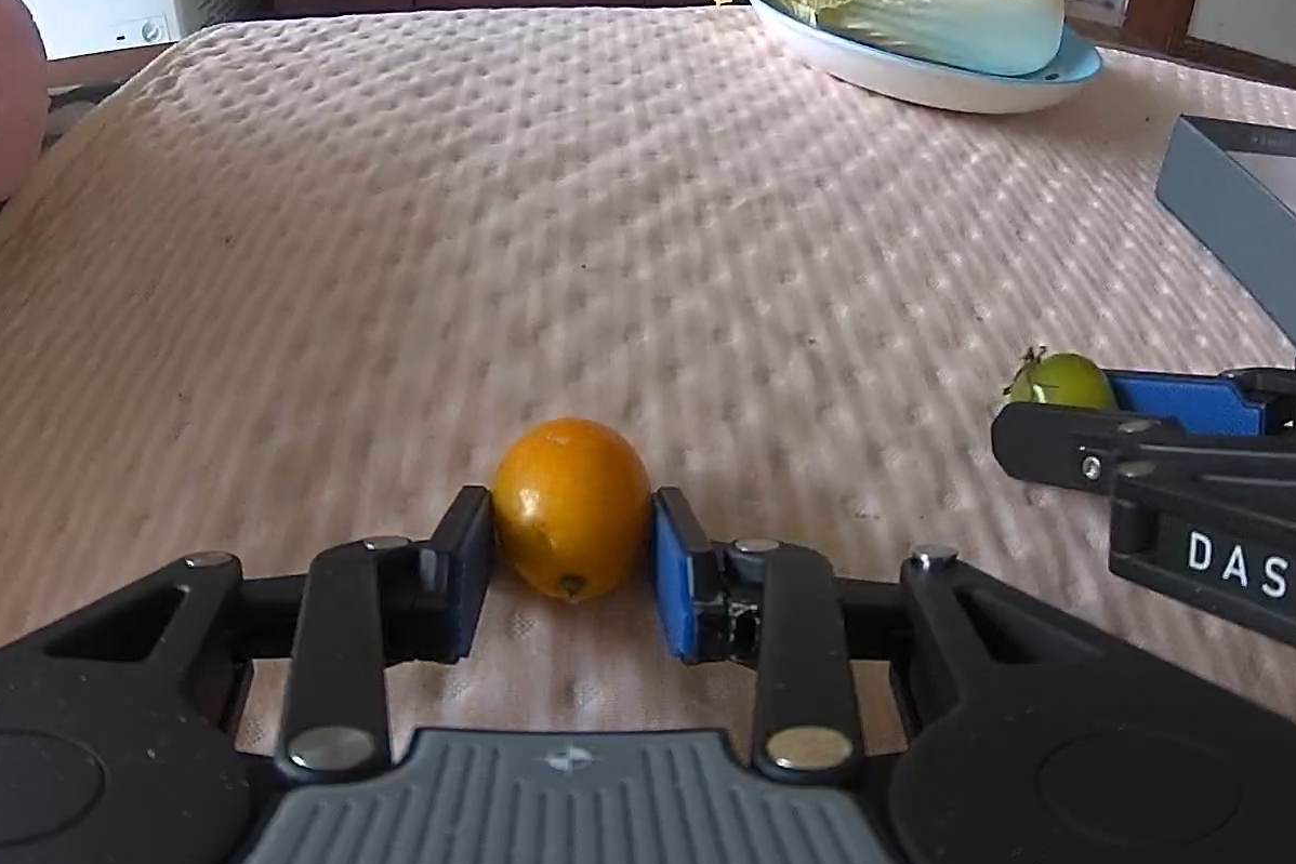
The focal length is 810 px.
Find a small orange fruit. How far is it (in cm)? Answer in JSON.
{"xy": [571, 492], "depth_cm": 13.9}
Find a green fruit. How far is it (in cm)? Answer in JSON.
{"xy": [1063, 380], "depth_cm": 17.3}
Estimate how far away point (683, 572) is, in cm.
11.0
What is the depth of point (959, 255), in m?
0.26
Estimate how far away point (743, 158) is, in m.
0.31
